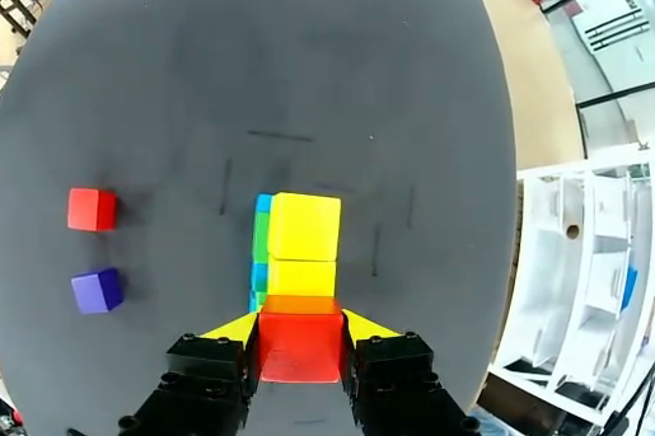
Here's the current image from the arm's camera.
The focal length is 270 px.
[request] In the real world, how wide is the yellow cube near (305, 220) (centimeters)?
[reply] Around 3.2 centimeters
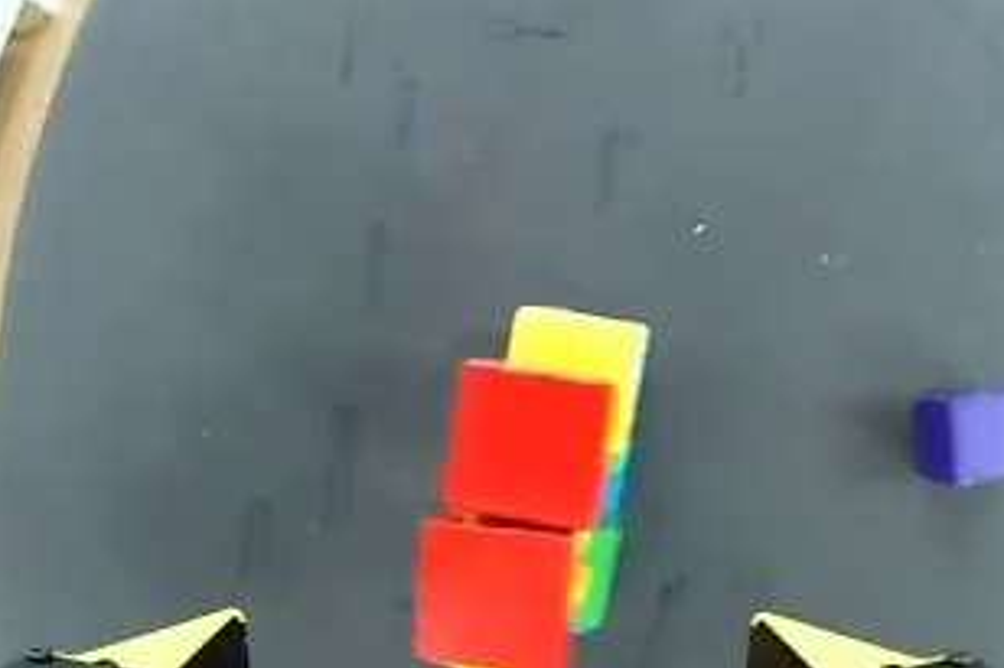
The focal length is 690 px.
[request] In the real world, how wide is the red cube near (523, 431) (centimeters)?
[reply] Around 3.0 centimeters
